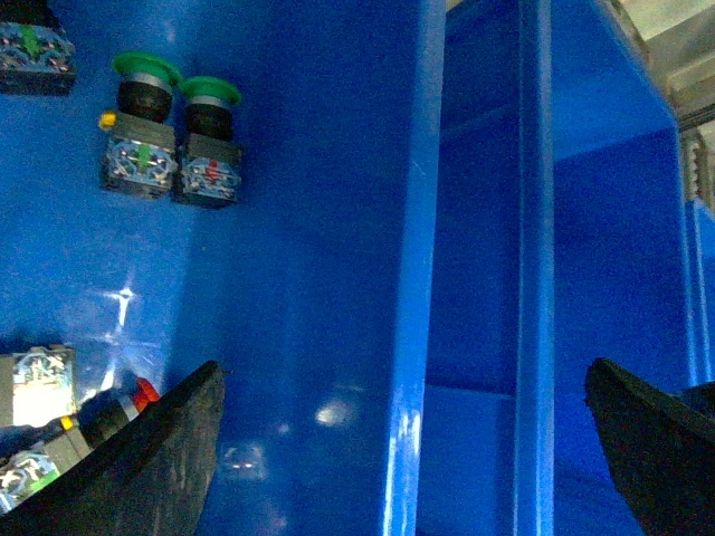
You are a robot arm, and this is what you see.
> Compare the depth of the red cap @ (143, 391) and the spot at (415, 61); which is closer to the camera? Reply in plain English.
Comparing the red cap @ (143, 391) and the spot at (415, 61), the smaller distance from the camera belongs to the spot at (415, 61).
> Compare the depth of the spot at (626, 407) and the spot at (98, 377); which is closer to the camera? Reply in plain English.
Comparing the spot at (626, 407) and the spot at (98, 377), the smaller distance from the camera belongs to the spot at (626, 407).
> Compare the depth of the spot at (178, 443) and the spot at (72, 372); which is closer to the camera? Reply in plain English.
Comparing the spot at (178, 443) and the spot at (72, 372), the smaller distance from the camera belongs to the spot at (178, 443).
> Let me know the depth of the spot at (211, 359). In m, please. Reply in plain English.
The range from the camera to the spot at (211, 359) is 0.278 meters.
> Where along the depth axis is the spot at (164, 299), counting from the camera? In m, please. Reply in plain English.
The estimated depth of the spot at (164, 299) from the camera is 0.274 meters.
